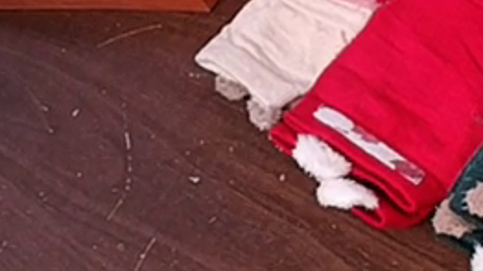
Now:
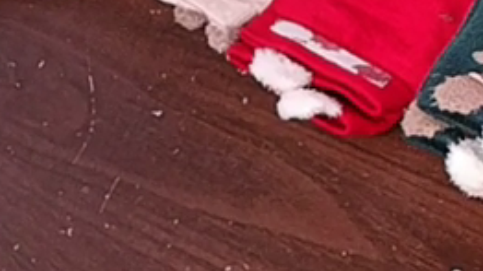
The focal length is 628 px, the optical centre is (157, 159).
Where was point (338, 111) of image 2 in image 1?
[375, 204]
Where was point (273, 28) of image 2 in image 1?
[316, 114]
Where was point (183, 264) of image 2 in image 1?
out of view
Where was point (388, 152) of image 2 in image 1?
[416, 242]
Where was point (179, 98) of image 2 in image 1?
[217, 167]
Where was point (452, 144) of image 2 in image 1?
[478, 245]
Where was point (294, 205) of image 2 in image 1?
out of view
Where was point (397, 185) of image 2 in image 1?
out of view
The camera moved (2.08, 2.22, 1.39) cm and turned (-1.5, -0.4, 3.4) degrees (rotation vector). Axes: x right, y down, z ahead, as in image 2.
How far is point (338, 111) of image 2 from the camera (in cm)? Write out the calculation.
In image 1: (375, 204)
Lens distortion: too large to triangulate
Estimated depth: about 20.7 cm
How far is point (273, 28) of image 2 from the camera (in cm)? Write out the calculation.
In image 1: (316, 114)
Lens distortion: small
With the camera's turn undone = (316, 114) rotated by (1.5, 0.4, -3.4) degrees = (318, 88)
Shift in y = 88 - 28 = 60 px
Pixels from centre = 88 - 159 = -71 px
Depth = (focal length * move down - pixels from centre * move ahead) / shift = (628 * 2.22 - (-71) * 1.39) / 60 = (1394.16 - (-98.69)) / 60 = 1492.85 / 60 = 24.9 cm
